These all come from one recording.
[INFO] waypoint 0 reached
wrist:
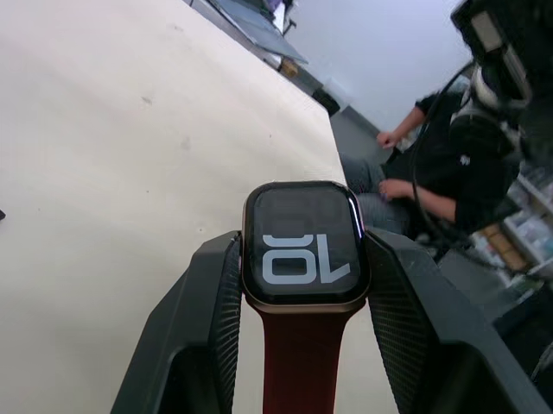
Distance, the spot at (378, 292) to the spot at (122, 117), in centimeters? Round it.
25
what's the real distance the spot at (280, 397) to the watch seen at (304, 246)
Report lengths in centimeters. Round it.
4
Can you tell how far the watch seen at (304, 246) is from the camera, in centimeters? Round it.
9
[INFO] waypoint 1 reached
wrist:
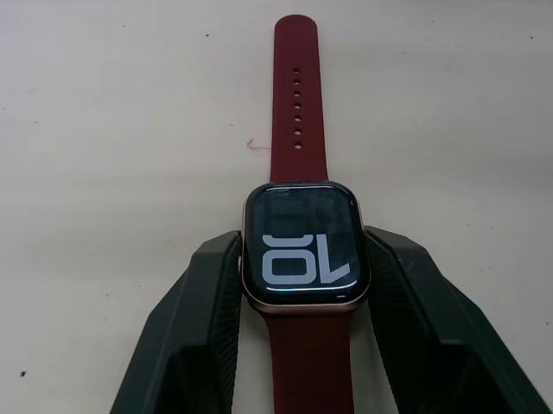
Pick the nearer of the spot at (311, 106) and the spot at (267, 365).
spot at (267, 365)
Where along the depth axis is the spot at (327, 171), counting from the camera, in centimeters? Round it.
12
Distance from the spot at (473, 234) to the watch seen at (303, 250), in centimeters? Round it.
6
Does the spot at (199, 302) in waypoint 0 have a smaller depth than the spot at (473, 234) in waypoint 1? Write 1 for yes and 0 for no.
1
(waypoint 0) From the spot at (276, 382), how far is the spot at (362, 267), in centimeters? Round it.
4
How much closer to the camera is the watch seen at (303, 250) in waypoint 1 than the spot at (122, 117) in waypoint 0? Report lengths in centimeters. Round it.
18
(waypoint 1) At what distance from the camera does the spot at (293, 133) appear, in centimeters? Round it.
12
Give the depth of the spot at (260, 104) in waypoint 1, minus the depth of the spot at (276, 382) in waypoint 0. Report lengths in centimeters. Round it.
4
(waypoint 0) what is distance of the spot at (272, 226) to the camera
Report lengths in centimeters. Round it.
10
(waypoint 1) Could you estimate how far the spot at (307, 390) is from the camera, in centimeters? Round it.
8
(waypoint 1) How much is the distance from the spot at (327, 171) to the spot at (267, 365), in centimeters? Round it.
6
